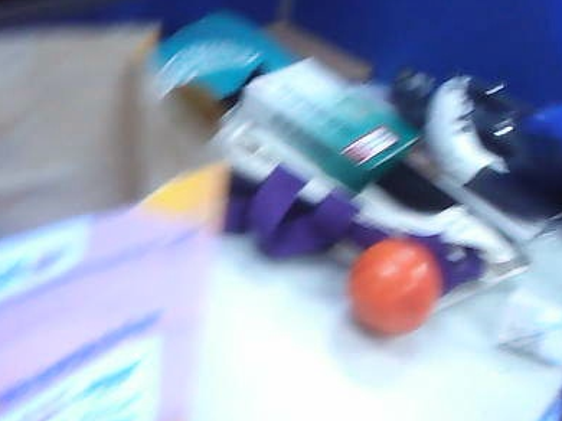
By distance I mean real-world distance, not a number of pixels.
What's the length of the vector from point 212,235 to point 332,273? It comes to 15 inches.
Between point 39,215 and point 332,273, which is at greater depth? I think point 332,273.
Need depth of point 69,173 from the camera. Somewhere near 12 inches.
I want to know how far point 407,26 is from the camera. Roughly 34 inches from the viewpoint.
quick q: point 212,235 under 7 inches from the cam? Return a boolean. false
